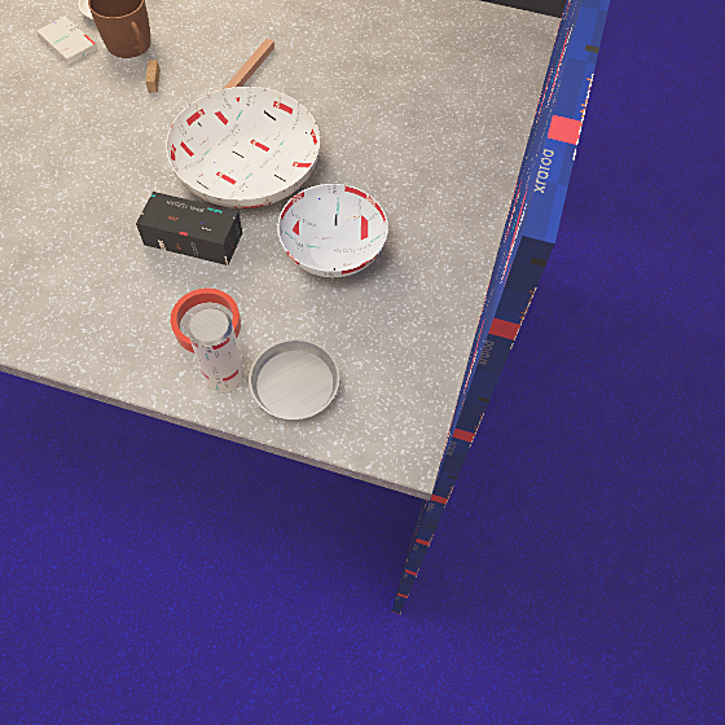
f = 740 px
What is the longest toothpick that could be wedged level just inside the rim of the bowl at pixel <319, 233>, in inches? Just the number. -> 5.9
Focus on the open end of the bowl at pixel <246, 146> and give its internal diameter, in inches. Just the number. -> 8.9
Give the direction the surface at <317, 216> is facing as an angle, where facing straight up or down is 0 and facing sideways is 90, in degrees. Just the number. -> 43
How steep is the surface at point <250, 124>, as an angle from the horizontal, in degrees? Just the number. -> 28
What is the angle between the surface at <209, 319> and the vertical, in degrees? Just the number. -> 90
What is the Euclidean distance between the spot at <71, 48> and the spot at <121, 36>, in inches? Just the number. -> 4.0
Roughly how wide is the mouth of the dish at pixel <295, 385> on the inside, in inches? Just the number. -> 4.4
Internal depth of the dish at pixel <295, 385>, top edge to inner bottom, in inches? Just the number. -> 0.7
